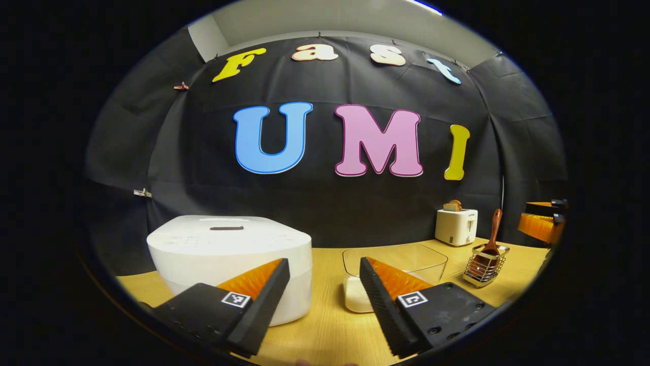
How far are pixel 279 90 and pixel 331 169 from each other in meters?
0.460

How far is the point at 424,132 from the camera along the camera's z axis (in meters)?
0.563

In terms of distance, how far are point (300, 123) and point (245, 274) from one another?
1.944 feet

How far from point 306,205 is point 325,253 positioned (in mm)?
229

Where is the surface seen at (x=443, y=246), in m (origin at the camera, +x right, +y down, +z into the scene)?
(0.517, 0.296, 0.527)

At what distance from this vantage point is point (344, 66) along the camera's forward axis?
1.870 ft

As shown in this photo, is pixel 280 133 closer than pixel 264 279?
No

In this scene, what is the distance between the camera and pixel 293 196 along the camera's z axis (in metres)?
0.599

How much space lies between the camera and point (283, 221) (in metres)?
0.609

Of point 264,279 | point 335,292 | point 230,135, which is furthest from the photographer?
point 230,135

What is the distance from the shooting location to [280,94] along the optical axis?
0.574 m

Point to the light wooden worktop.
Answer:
(330, 325)

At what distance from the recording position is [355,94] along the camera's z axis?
0.564m

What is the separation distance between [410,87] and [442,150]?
0.365m

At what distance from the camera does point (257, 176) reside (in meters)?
0.582

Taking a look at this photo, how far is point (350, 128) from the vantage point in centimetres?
56.7

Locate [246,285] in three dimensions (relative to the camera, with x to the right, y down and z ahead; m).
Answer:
(-0.052, 0.075, 0.080)
